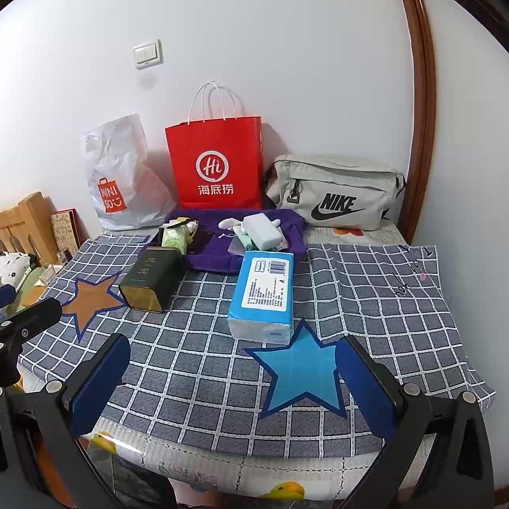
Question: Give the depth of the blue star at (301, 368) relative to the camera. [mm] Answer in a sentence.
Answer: From the lens, the blue star at (301, 368) is about 306 mm away.

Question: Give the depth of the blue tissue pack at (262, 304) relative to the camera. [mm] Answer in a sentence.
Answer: From the lens, the blue tissue pack at (262, 304) is about 338 mm away.

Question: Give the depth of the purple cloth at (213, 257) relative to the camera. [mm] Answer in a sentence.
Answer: From the lens, the purple cloth at (213, 257) is about 467 mm away.

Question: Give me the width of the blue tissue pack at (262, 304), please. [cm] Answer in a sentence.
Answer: Measured across, the blue tissue pack at (262, 304) comes to 8.8 cm.

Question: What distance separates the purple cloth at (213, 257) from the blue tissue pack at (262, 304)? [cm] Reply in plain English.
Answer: Straight-line distance, the purple cloth at (213, 257) to the blue tissue pack at (262, 304): 16.7 cm.

